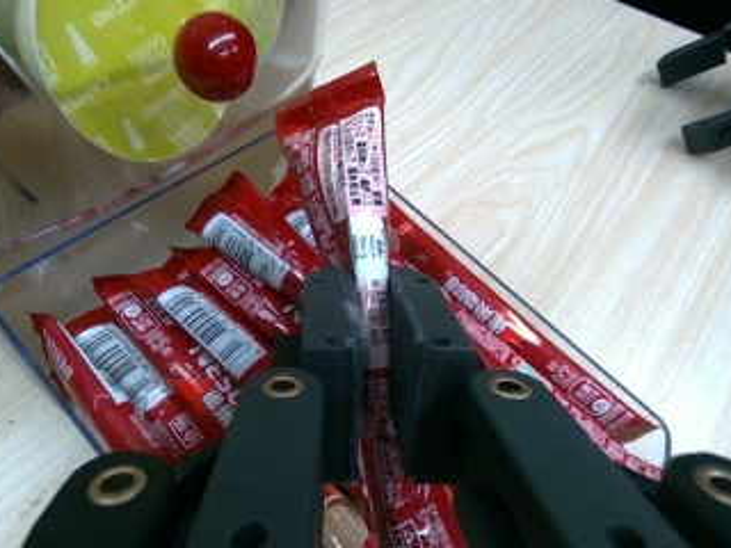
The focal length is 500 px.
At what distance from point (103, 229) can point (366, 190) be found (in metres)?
0.09

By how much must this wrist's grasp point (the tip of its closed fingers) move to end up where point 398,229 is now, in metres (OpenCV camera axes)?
(0.011, -0.023, 0.054)

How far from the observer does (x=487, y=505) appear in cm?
6.8

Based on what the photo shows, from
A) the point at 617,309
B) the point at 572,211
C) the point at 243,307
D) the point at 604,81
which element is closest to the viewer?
the point at 243,307

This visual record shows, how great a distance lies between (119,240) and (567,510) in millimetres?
139

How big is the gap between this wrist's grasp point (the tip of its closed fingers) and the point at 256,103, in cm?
7.2

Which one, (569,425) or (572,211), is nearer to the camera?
(569,425)

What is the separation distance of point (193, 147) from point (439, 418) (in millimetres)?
96

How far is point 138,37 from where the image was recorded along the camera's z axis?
10.6 cm

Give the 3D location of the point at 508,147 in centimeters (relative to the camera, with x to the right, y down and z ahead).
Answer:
(9.0, -8.1, 32.6)

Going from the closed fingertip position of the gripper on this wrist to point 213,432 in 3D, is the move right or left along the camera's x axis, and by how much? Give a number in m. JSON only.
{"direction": "left", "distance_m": 0.041}

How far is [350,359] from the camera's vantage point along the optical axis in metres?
0.08

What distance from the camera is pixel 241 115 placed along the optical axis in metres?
0.14

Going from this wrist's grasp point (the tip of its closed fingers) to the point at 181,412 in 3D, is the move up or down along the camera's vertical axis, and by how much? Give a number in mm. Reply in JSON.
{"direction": "down", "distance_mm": 32}

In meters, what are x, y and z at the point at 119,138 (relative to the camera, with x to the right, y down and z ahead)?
(-0.058, -0.032, 0.112)

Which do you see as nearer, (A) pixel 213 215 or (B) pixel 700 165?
(A) pixel 213 215

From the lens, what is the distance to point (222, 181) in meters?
0.17

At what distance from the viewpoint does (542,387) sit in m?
0.07

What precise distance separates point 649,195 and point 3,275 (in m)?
0.34

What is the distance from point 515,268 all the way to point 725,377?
105 mm

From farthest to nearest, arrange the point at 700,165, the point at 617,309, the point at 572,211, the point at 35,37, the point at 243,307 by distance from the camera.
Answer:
the point at 700,165 > the point at 572,211 > the point at 617,309 > the point at 243,307 > the point at 35,37

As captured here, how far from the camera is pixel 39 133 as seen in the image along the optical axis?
10.0 centimetres

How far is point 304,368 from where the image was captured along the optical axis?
3.06 inches

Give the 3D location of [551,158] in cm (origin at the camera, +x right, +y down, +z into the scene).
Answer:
(11.7, -7.3, 32.5)

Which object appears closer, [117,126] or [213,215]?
[117,126]

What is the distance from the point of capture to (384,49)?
1.240 feet

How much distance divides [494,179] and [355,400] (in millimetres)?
249
